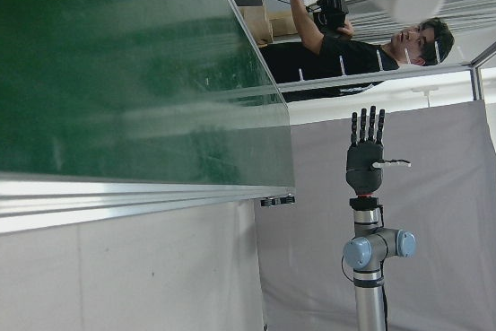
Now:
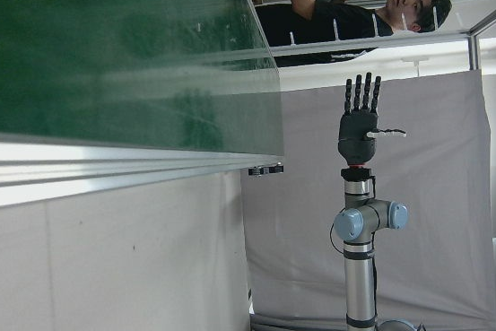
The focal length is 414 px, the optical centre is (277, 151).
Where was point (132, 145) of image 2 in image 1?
[156, 180]
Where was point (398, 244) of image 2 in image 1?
[411, 273]
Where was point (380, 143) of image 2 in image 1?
[387, 173]
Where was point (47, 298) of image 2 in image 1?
[78, 316]
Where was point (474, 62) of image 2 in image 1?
[477, 92]
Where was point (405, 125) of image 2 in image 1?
[412, 154]
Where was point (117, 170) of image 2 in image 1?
[146, 199]
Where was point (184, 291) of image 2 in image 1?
[199, 317]
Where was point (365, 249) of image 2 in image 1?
[374, 277]
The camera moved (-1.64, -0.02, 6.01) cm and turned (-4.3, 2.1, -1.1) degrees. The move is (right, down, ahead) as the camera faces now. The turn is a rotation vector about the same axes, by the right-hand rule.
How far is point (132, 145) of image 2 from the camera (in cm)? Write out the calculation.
In image 1: (156, 180)
Lens distortion: small
Corrected for the turn = (156, 180) rotated by (4.3, -2.1, 1.1) degrees = (139, 147)
Disparity in x = 139 - 132 = 7 px, too small to triangulate
Depth by eye ≈ 19.7 cm
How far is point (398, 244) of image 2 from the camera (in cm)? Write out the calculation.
In image 1: (411, 273)
Lens distortion: small
Corrected for the turn = (411, 273) rotated by (4.3, -2.1, 1.1) degrees = (390, 241)
Disparity in x = 390 - 398 = -8 px, too small to triangulate
Depth by eye ≈ 157.0 cm
